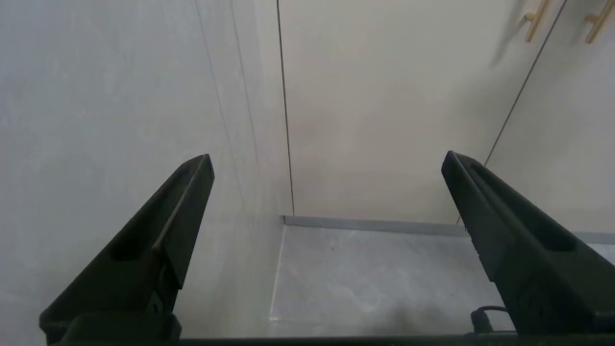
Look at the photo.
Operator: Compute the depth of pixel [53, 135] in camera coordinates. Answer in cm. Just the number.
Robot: 13.4
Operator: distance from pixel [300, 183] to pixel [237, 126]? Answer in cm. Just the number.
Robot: 28.3
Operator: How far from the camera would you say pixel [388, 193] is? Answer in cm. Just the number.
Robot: 66.0
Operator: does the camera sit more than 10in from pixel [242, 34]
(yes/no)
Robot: Yes
